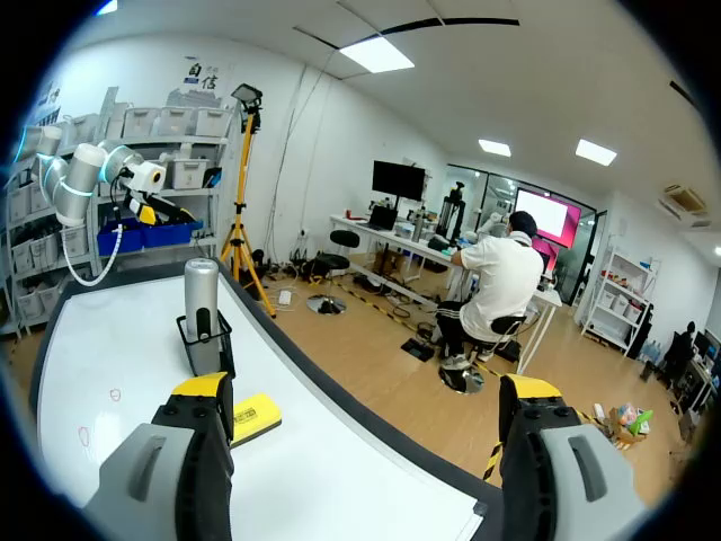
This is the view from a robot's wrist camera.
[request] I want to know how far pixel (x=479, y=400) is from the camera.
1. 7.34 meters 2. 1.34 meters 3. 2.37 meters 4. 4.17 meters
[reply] 2
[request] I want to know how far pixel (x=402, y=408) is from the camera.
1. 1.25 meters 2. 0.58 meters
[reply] 1
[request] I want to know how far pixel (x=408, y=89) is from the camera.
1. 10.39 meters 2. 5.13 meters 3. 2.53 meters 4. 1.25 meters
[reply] 3
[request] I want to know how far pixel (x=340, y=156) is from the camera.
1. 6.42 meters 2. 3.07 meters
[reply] 2
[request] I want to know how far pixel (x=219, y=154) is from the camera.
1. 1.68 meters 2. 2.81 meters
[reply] 1
